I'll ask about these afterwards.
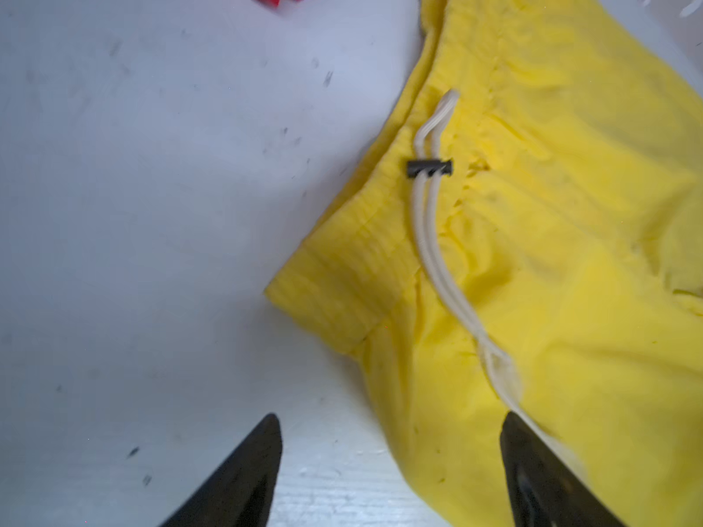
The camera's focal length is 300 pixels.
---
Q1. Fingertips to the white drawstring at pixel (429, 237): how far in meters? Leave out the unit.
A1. 0.080

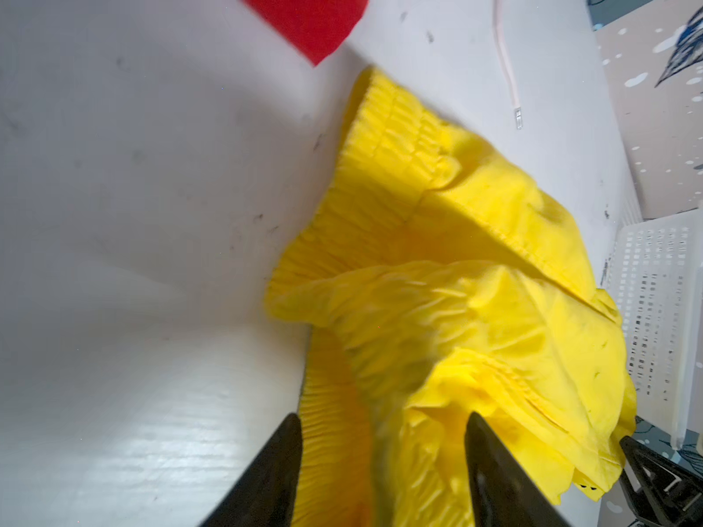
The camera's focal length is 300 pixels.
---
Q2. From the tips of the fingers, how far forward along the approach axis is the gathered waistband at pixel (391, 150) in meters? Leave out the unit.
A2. 0.081

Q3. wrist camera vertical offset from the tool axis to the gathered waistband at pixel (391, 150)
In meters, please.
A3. up: 0.067

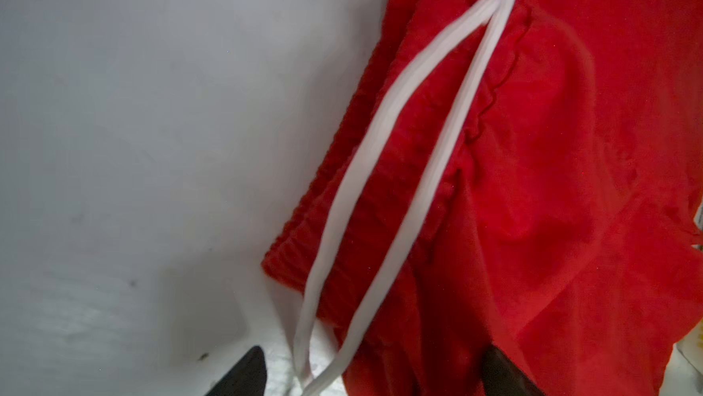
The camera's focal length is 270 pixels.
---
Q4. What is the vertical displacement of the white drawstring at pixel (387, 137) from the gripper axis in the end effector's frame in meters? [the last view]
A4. up: 0.066

